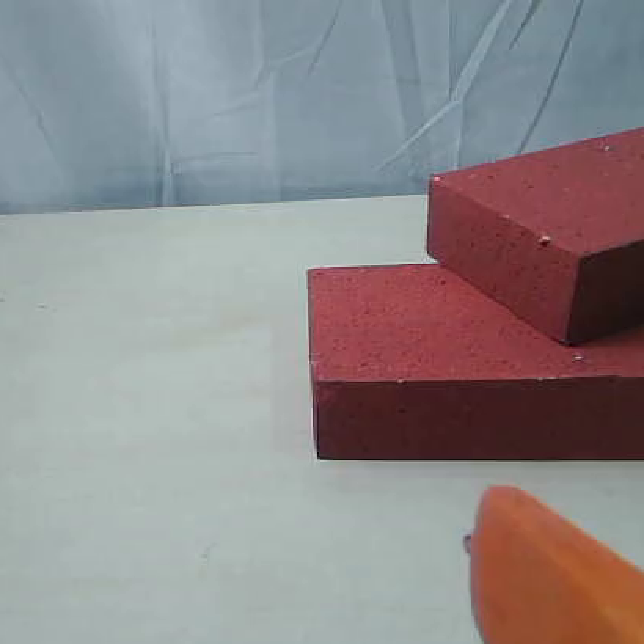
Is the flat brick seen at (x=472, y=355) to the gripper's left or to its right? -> right
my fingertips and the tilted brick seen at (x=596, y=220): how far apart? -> about 32.8 cm
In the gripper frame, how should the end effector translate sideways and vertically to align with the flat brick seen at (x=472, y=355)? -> right: 12.3 cm, then down: 6.8 cm
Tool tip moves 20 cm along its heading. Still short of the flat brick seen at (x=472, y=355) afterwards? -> yes
